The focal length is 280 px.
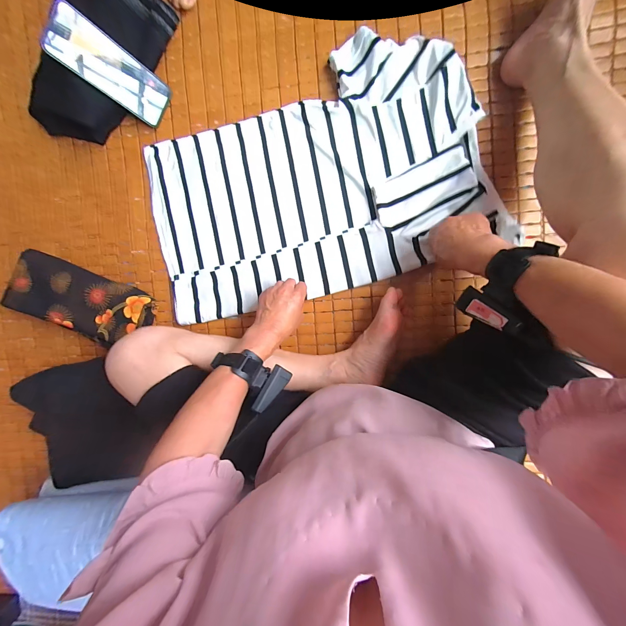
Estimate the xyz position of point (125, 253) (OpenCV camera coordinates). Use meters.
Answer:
(-0.379, -0.120, 0.567)

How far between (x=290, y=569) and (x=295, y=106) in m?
0.615

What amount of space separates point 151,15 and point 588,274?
70.7 centimetres

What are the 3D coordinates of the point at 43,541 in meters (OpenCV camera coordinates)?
(-0.436, 0.370, 0.455)

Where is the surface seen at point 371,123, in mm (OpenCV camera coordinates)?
(101, -325, 484)

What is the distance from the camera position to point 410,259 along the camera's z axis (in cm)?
47.6

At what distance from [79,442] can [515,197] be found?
0.891 metres

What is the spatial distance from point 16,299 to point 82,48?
0.477m

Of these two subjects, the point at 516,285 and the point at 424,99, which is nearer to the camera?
the point at 516,285

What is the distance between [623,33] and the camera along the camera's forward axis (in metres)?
0.431

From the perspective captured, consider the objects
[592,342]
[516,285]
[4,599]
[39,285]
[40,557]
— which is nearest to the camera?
[592,342]

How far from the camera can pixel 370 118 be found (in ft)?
1.582

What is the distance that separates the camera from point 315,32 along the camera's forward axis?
0.489 meters

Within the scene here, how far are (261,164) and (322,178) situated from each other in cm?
11.7

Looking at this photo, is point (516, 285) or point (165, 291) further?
point (165, 291)

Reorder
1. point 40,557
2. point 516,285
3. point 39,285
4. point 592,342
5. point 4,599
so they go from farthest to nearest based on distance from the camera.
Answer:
point 4,599
point 39,285
point 40,557
point 516,285
point 592,342

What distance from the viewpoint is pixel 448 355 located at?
39.6cm

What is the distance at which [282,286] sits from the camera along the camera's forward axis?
45.4 centimetres

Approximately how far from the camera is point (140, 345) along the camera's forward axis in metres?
0.407

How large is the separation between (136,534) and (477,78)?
746mm

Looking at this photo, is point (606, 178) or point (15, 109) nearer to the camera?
point (606, 178)

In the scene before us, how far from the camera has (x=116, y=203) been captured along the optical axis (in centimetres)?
56.3

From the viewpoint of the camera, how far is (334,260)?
0.505 meters
